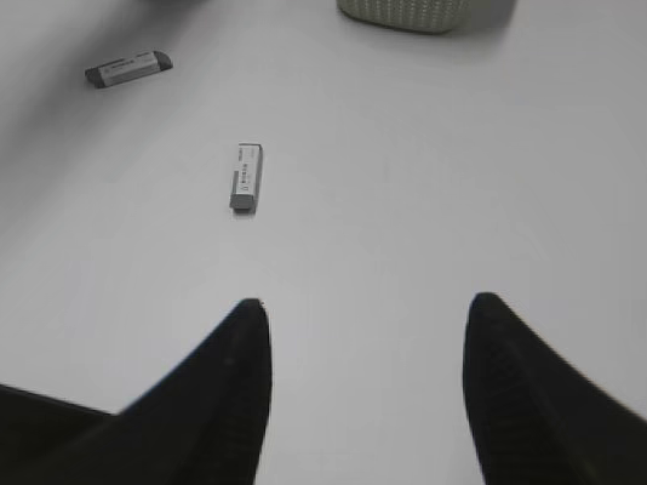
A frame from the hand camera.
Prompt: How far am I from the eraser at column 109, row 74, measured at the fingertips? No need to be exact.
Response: approx. 0.42 m

